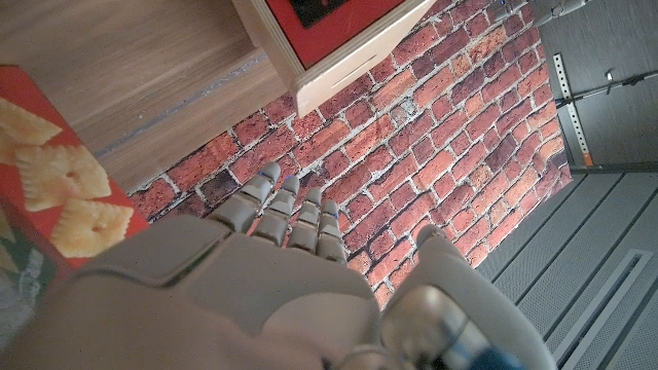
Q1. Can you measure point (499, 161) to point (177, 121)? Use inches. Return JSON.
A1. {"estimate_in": 39.3}

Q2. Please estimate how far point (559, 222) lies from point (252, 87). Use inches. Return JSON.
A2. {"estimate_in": 86.5}

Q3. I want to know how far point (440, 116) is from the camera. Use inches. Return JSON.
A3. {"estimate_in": 30.8}

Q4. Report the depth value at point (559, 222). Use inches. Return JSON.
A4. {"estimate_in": 64.9}

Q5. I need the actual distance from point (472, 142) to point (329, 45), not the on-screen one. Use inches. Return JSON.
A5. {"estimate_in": 32.4}

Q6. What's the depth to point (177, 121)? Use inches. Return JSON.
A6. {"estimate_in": 14.3}

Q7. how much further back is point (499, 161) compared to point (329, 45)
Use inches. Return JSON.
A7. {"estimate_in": 26.5}

